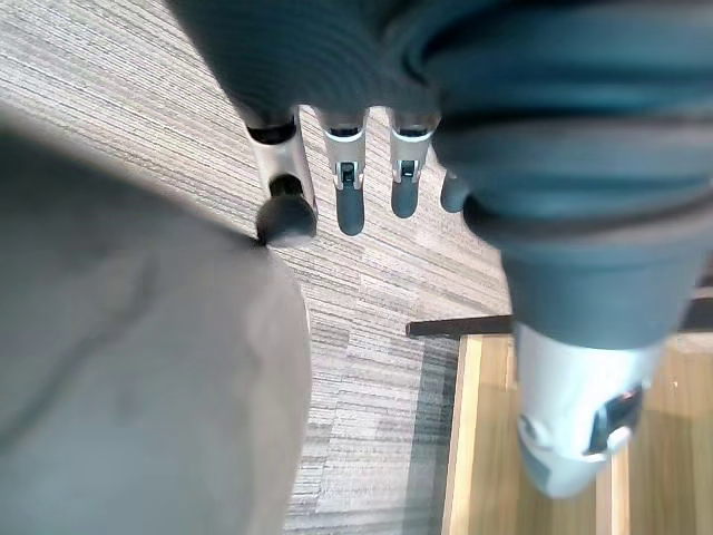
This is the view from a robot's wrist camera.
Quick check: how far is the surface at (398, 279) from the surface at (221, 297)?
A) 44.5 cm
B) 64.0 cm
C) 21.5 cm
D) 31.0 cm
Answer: A) 44.5 cm
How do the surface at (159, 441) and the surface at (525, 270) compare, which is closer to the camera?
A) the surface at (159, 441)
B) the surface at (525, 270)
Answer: B) the surface at (525, 270)
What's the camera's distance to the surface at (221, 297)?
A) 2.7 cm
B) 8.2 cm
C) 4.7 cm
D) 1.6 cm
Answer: B) 8.2 cm
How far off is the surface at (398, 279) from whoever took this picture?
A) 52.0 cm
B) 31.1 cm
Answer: A) 52.0 cm
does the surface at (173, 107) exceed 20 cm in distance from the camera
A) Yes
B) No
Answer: A) Yes
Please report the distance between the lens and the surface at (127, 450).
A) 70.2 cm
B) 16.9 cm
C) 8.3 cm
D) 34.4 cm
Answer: C) 8.3 cm
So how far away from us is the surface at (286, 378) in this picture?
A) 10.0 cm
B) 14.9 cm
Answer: A) 10.0 cm
